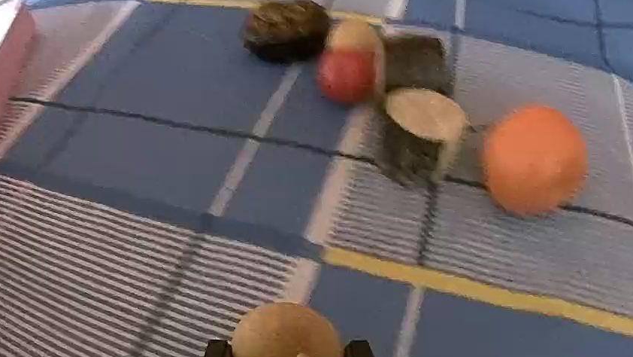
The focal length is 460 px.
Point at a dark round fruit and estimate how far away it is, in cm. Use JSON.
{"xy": [286, 32], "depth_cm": 20.8}
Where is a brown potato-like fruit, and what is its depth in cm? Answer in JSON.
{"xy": [286, 348], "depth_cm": 10.3}
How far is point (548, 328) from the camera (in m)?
0.131
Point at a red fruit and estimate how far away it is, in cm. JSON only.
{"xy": [344, 72], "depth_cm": 18.7}
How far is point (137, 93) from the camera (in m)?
0.218
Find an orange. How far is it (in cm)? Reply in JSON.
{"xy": [532, 157], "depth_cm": 13.6}
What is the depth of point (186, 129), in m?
0.199
